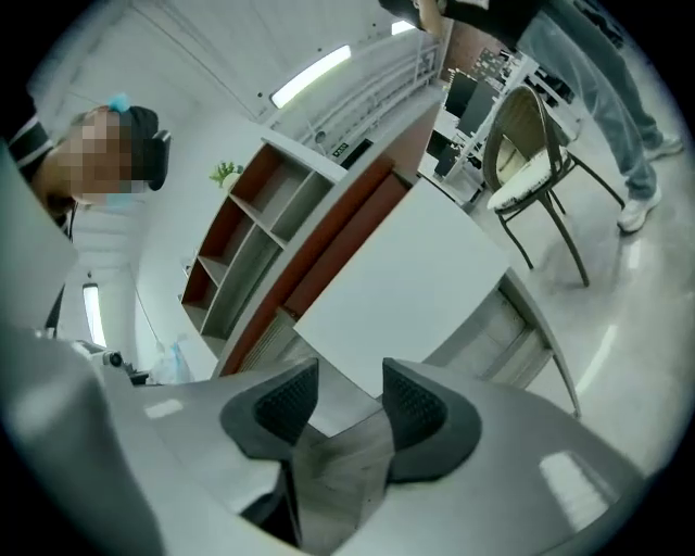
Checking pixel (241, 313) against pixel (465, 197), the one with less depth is pixel (241, 313).
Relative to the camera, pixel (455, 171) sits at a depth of 2.2m.
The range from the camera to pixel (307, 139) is 2.1m.
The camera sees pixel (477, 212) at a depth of 2.2m.
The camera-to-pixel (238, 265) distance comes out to 0.6m.
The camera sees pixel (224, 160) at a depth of 0.7m.
